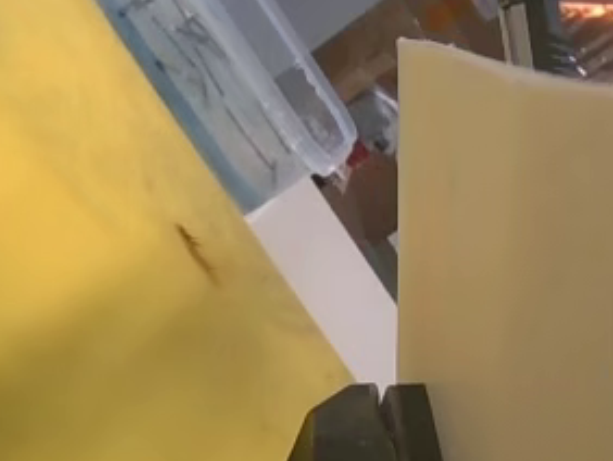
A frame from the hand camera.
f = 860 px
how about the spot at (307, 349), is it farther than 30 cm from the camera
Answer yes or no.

Yes.

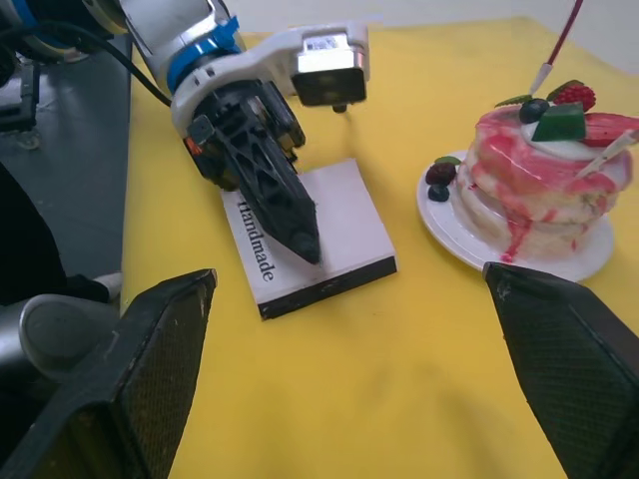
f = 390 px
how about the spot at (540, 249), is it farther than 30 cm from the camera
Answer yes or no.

No.

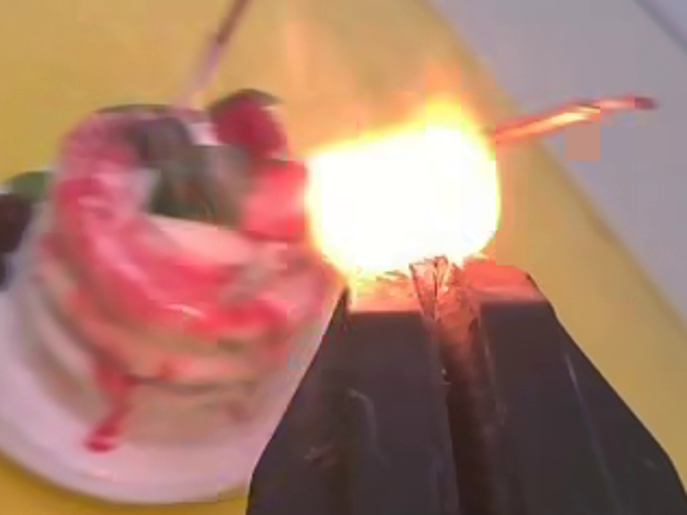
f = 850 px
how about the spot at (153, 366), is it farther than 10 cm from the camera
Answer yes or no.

Yes.

